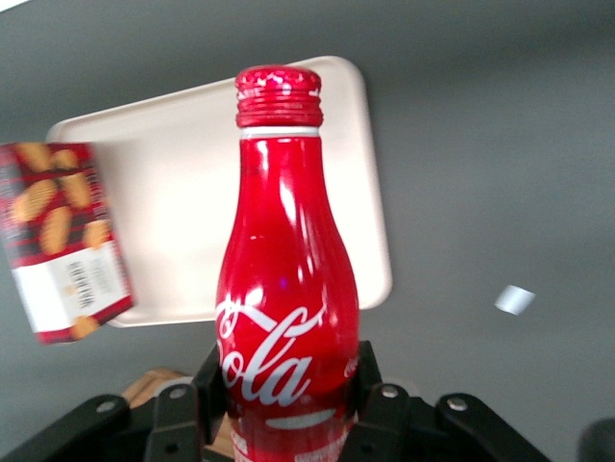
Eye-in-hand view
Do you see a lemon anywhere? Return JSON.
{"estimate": false}

Estimate depth: the spot at pixel [80, 183]. (Unit: inches) Round it. Return JSON.
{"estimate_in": 17}

Give the pixel coordinates of the tray. Return JSON.
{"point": [168, 193]}

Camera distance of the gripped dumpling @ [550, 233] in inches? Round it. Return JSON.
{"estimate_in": null}

